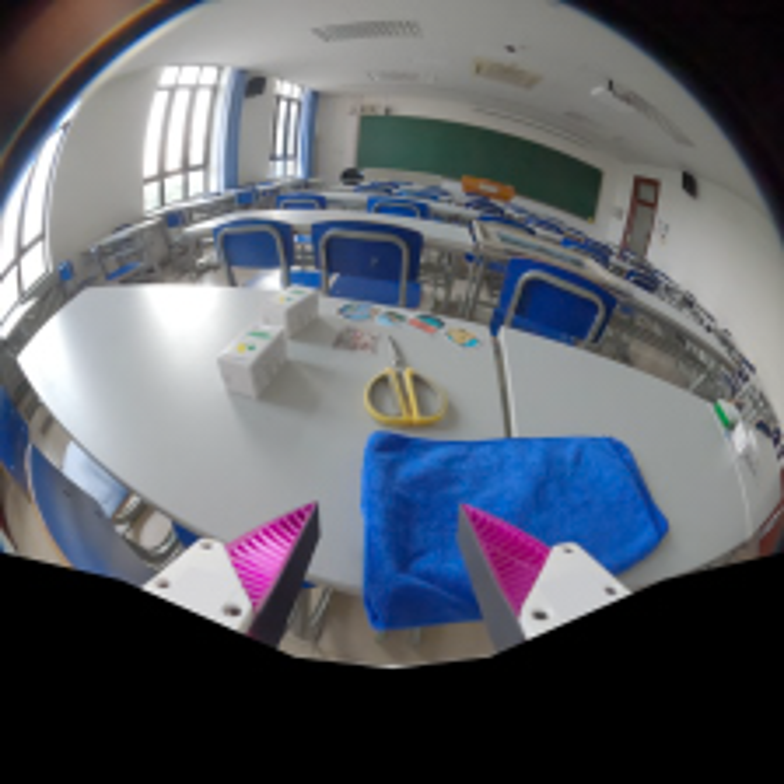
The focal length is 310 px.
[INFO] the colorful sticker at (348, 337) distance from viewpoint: 15.5 inches.
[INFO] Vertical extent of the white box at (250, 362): 1.8 inches.
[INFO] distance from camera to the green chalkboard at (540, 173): 183.9 inches.
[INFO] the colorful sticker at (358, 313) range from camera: 17.6 inches.
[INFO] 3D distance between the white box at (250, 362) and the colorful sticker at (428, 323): 10.5 inches.
